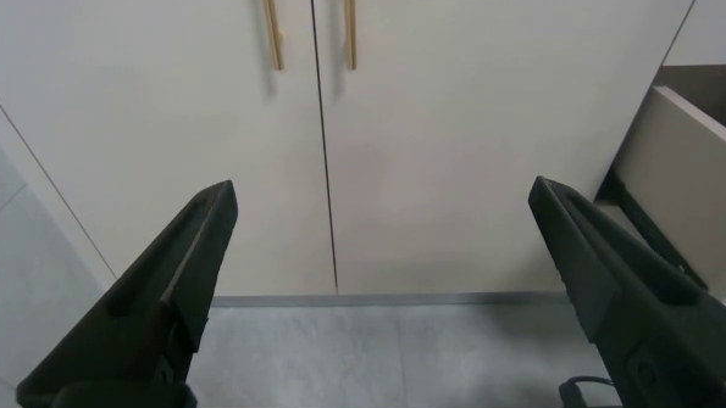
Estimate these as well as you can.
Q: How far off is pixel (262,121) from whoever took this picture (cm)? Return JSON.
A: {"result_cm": 47.2}
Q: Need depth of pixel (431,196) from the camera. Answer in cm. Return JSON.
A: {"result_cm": 55.8}
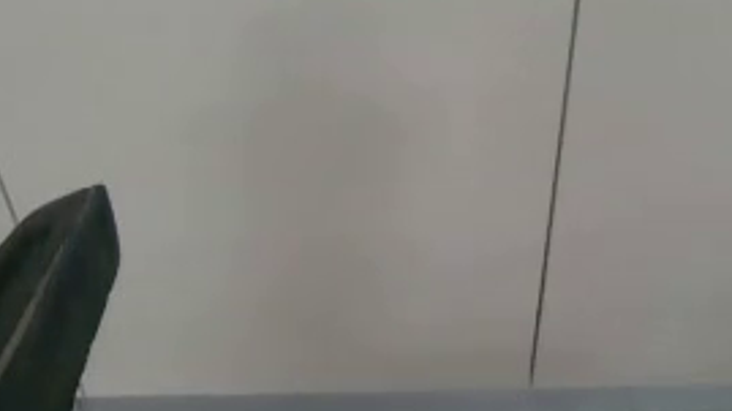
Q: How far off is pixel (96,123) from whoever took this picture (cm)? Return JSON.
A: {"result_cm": 57.0}
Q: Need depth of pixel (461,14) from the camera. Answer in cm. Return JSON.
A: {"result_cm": 52.4}
